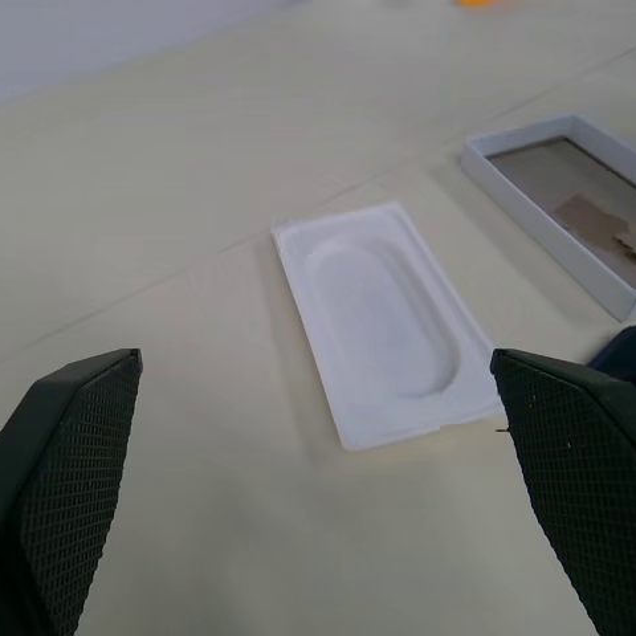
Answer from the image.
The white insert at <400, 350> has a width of 81 mm.
